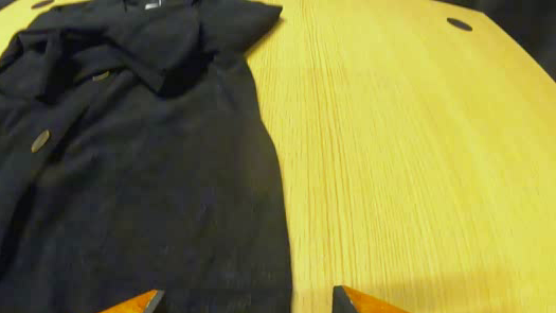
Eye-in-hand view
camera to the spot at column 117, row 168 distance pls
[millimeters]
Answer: 211 mm
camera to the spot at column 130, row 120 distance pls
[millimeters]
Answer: 239 mm
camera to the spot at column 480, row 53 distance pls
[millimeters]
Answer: 465 mm
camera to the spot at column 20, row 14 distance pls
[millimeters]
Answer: 504 mm
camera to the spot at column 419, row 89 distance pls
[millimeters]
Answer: 340 mm
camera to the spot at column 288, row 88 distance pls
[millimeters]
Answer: 312 mm
